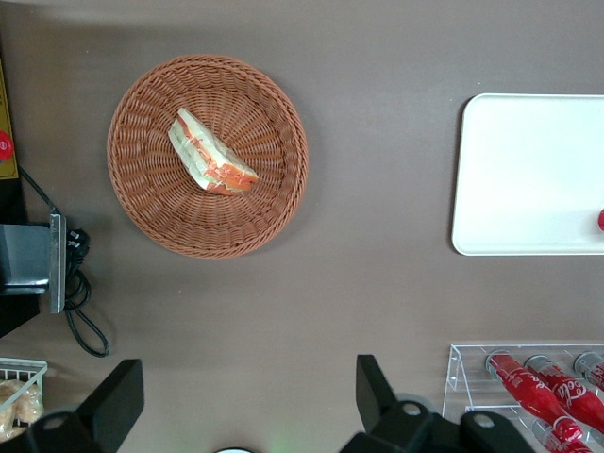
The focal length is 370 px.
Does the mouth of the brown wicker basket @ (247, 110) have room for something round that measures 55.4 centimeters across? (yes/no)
No
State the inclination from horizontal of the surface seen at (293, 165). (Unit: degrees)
57 degrees
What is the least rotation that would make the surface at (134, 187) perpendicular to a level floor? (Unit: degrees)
33 degrees
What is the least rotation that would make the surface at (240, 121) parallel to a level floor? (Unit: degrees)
3 degrees
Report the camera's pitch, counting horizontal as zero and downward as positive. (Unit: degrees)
79 degrees
